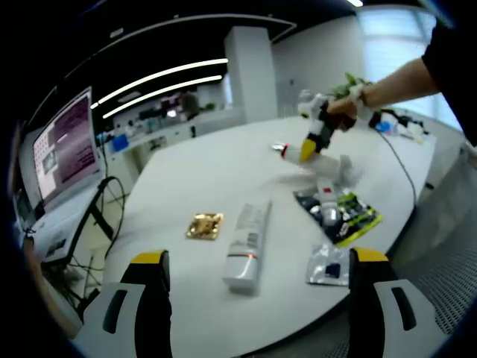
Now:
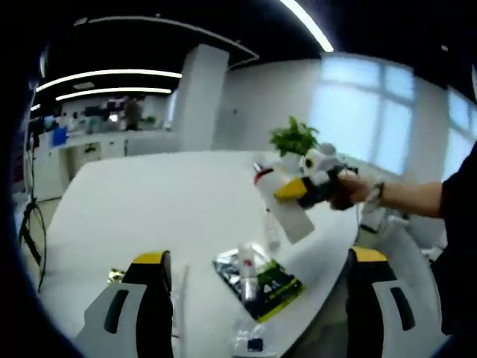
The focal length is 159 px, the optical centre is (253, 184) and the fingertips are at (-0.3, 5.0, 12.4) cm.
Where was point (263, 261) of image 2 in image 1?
[341, 194]
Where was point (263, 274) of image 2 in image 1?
[342, 203]
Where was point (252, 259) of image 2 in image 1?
[331, 187]
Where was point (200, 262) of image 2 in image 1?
[282, 198]
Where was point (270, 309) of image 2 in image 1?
[349, 236]
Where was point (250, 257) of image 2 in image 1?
[329, 187]
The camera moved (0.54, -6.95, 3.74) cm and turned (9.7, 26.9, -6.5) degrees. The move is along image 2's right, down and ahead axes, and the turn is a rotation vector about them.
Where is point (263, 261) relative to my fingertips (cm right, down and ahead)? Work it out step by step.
Same point in image 1: (341, 194)
Lens distortion: too large to triangulate
Depth by eye ≈ 29.7 cm
Right of the camera ≈ 2.0 cm
Down from the camera ≈ 15.8 cm
Offset = (right, down, depth) - fingertips = (2.0, 15.8, 29.7) - (-0.3, 5.0, 12.4) = (2.3, 10.8, 17.3) cm
If I closed now, would that point be between the fingertips? no
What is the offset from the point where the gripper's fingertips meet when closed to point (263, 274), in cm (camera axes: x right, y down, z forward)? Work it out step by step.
Same point in image 1: (342, 203)
Lens distortion: too large to triangulate
Depth by eye ≈ 26.1 cm
Right of the camera ≈ 1.8 cm
Down from the camera ≈ 16.7 cm
Offset = (right, down, depth) - fingertips = (1.8, 16.7, 26.1) - (-0.3, 5.0, 12.4) = (2.1, 11.7, 13.7) cm
If I closed now, would that point be between the fingertips? no
